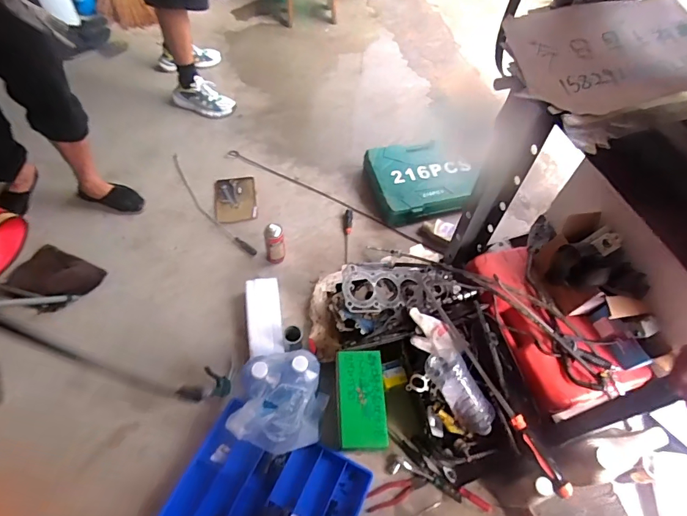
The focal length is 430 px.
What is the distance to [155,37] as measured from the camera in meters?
2.051

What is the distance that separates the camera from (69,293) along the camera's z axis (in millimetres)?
1329

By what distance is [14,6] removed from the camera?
3.000ft

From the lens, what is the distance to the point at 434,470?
1.162m

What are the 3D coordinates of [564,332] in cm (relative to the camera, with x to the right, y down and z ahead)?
(62.2, 21.1, 120.3)

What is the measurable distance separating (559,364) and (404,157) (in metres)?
0.909

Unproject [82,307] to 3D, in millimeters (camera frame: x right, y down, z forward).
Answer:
(-804, 154, 1319)

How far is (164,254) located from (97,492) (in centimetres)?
71.7

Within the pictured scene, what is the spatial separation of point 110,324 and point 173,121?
896 mm

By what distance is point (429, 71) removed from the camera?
6.899 feet

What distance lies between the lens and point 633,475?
111.7 centimetres

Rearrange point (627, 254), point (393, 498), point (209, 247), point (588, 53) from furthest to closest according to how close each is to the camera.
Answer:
point (209, 247)
point (627, 254)
point (393, 498)
point (588, 53)

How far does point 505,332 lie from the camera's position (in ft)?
4.104

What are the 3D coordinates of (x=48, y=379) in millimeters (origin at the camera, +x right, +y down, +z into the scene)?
(-823, 340, 1193)

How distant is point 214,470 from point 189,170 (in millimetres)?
1113

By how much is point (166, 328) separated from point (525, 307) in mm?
1083

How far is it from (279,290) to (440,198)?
0.687 m

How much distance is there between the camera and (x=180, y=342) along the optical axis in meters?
1.307

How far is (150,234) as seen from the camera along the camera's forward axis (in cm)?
150.5

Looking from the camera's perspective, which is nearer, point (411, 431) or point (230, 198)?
point (411, 431)

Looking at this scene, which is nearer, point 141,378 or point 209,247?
point 141,378

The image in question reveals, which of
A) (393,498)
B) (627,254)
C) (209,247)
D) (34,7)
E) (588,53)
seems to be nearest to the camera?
(588,53)

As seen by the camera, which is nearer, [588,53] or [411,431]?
[588,53]
